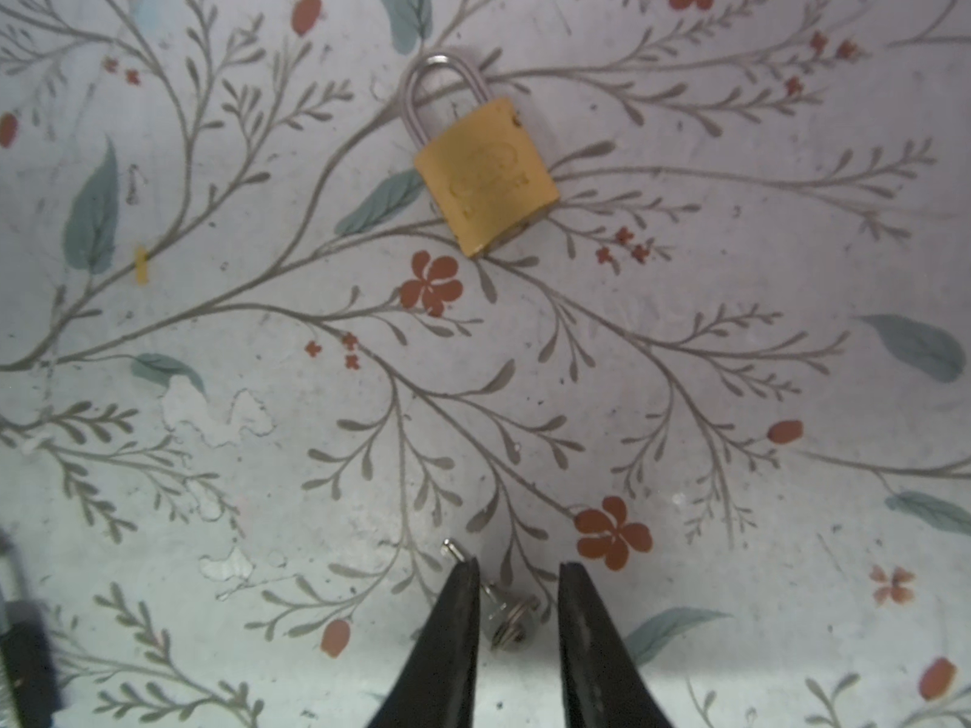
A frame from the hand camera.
Input: How far across, left or right, is the brass padlock located at <482, 170> from the jaws? Tell me briefly.
Output: Just about 0.7 cm left.
Input: 1 cm forward along the gripper axis — would that still leave it short of the brass padlock located at <482, 170>?
Output: Yep.
